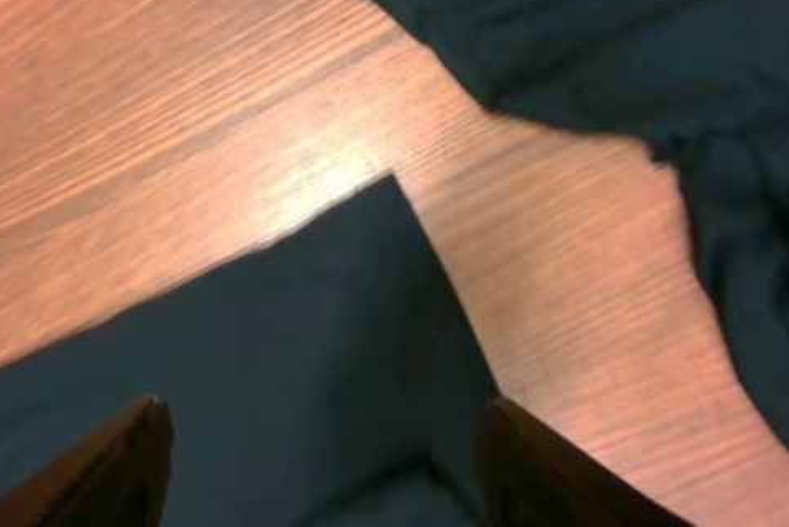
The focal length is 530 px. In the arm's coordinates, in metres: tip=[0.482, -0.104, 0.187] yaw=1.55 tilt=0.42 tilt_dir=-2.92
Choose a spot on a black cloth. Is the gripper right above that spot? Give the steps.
Black cloth: at (663, 40)
Where the gripper would land: (361, 288)
Error right in the picture ≈ 0.142 m
Error up in the picture ≈ 0.124 m
Picture right, in the arm's axes = (cos(yaw), sin(yaw)) = (cos(1.55), sin(1.55)) = (0.021, 1.000)
Picture up, in the arm's axes = (-sin(yaw), cos(yaw)) = (-1.000, 0.021)
Move = error right · picture right + error up · picture up = 0.142 · (0.021, 1.000) + 0.124 · (-1.000, 0.021) = (-0.121, 0.145) m
Goal = tip + move = (0.482, -0.104) + (-0.121, 0.145) = (0.361, 0.041) m
Distance to move = √((-0.121)² + 0.145²) = 0.189 m
Lined up (within 0.02 m)? 0.189 ≥ 0.02, so no
